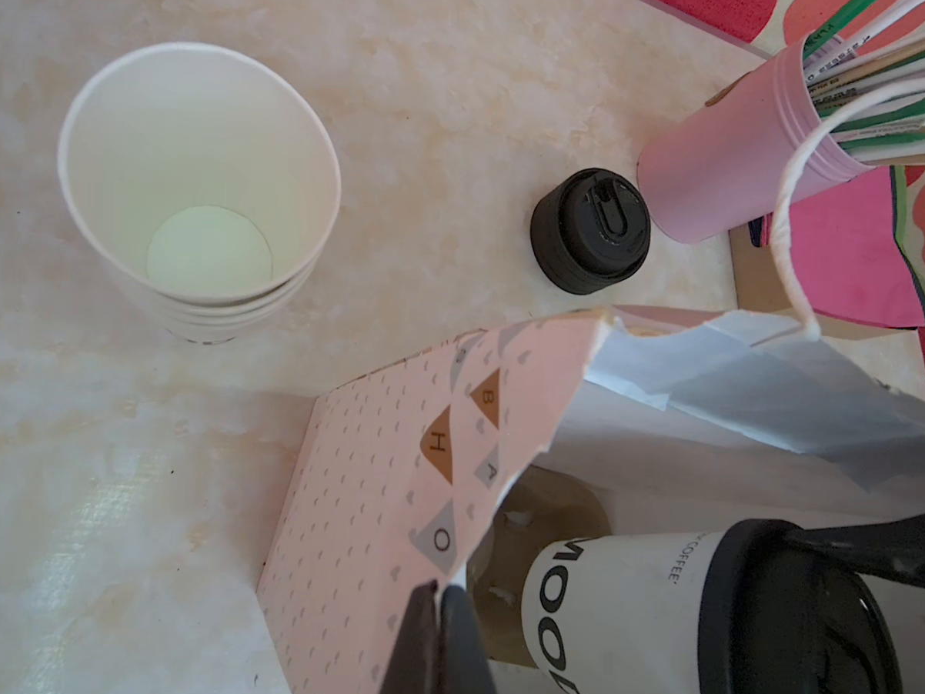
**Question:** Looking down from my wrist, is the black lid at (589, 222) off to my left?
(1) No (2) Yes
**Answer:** 1

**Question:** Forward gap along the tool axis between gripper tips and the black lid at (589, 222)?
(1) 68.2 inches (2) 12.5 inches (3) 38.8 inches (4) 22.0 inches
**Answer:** 2

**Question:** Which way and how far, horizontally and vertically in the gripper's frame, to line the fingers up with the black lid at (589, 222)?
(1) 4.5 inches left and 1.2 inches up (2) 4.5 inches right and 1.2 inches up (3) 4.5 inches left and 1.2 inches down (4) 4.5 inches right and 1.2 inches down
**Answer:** 4

